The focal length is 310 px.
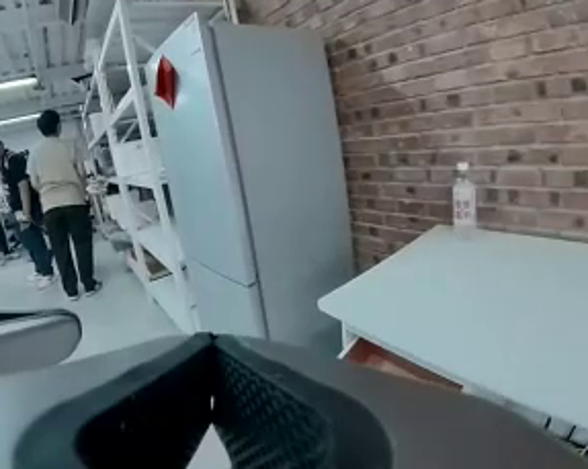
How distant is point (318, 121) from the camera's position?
1.067 meters

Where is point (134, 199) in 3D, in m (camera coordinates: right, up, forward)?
(-1.168, 0.237, 2.045)

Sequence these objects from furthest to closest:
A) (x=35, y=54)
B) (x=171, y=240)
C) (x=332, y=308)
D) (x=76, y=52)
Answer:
(x=76, y=52) > (x=35, y=54) > (x=171, y=240) > (x=332, y=308)

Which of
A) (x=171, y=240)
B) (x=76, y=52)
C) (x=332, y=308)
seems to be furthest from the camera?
(x=76, y=52)

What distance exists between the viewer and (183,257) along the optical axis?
1.315m

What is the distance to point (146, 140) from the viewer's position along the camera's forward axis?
3.736ft

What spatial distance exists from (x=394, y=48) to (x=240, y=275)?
2.967 feet

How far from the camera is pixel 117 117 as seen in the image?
1.460 m

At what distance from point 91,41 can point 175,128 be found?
1.722 metres

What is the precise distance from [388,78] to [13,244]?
489.9 cm

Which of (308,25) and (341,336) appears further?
(341,336)

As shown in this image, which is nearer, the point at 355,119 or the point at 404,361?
the point at 404,361

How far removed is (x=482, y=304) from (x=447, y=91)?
62.0cm

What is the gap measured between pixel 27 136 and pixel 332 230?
4865mm

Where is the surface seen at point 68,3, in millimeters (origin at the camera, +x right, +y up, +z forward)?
(-1705, 1809, 1558)

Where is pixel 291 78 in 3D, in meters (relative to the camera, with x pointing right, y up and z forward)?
(0.009, 0.519, 0.959)

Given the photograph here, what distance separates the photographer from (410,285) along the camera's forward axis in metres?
0.751

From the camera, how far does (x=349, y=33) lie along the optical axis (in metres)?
1.009

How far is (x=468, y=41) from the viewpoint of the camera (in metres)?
0.757

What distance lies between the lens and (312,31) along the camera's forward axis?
0.991 m

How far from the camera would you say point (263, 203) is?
95.9 centimetres

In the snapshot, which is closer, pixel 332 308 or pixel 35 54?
pixel 332 308

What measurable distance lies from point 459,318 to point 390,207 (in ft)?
2.078
